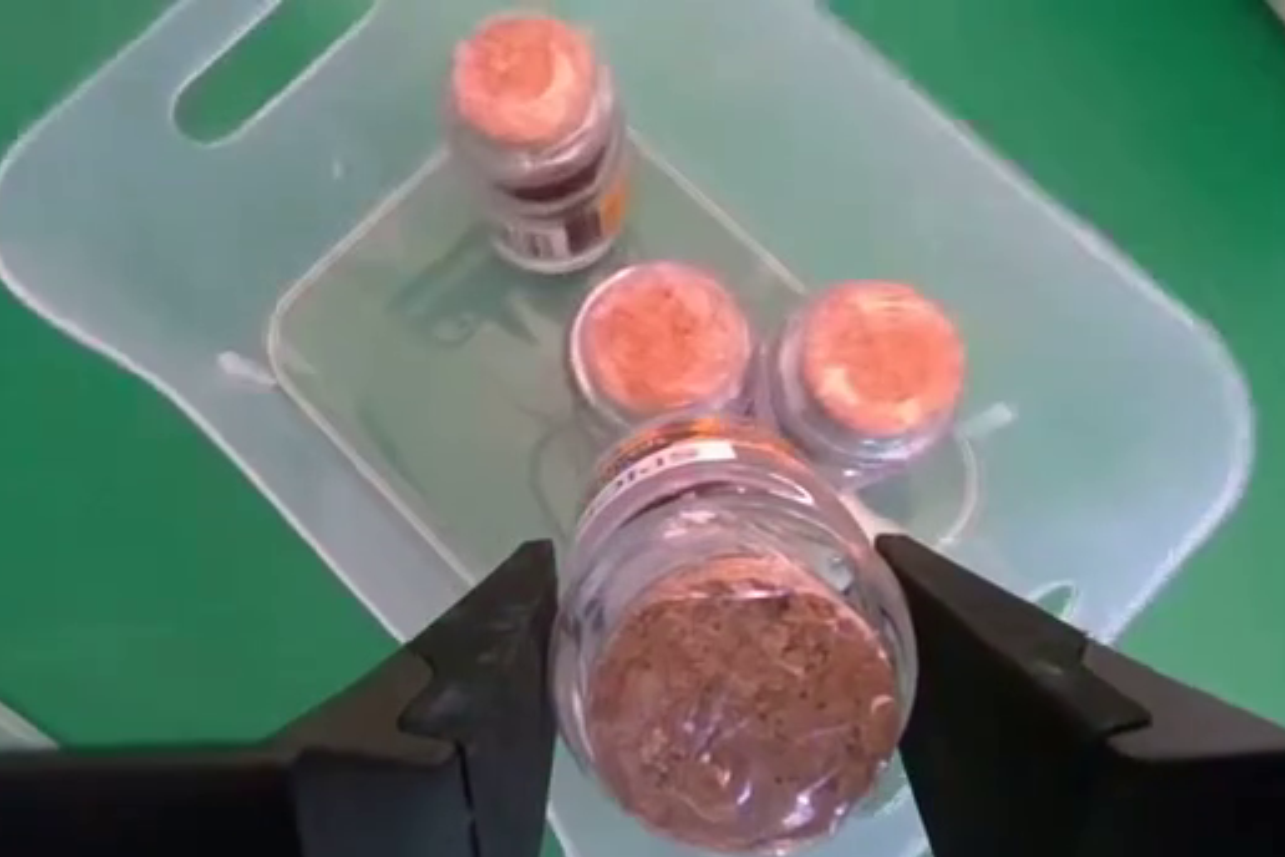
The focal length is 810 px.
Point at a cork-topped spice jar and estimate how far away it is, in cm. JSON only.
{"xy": [730, 651], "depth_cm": 7.9}
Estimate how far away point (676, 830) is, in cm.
8.5
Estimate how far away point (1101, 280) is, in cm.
22.2
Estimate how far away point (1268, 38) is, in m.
0.229
